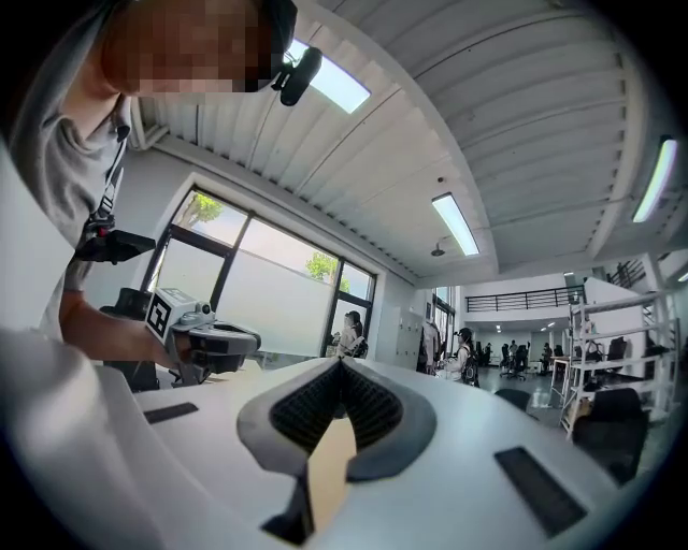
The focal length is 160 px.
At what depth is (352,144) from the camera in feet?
4.048

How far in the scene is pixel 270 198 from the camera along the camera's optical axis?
183.6cm

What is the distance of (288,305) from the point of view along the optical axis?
2243 mm

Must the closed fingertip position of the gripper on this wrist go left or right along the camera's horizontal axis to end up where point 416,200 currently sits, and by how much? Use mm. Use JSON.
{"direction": "right", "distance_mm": 852}

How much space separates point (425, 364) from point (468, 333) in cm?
149.4

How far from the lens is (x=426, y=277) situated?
3480 mm

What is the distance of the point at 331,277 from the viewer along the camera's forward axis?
8.979 ft

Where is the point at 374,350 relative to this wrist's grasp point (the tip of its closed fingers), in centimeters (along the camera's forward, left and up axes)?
(263.0, -56.4, -126.7)

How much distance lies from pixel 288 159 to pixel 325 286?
186.3cm

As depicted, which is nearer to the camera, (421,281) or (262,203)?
(262,203)

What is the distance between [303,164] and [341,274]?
5.811 ft

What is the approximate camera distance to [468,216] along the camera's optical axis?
1.647 m

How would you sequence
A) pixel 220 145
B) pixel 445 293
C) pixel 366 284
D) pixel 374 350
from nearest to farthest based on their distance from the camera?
pixel 220 145
pixel 374 350
pixel 366 284
pixel 445 293

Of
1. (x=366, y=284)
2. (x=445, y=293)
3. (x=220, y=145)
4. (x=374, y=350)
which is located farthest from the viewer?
(x=445, y=293)

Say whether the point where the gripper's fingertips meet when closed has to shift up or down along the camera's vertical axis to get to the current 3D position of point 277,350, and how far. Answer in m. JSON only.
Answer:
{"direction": "down", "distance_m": 0.973}

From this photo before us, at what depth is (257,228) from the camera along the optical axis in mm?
2066

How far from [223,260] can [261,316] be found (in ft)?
2.891

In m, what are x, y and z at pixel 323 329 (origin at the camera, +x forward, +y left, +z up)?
(2.523, 0.329, -0.837)

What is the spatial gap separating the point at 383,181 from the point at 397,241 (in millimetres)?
1185

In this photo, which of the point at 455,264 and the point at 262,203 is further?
the point at 455,264

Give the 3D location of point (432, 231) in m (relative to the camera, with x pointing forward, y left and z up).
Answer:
(2.105, -1.273, 0.654)

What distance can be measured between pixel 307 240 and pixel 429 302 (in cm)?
355.8

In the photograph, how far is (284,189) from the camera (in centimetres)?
191.6

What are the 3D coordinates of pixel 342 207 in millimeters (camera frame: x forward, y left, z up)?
(2096, 16, 940)

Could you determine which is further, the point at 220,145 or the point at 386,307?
the point at 386,307

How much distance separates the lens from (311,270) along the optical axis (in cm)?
252.7

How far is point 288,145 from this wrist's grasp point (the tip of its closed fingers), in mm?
1912
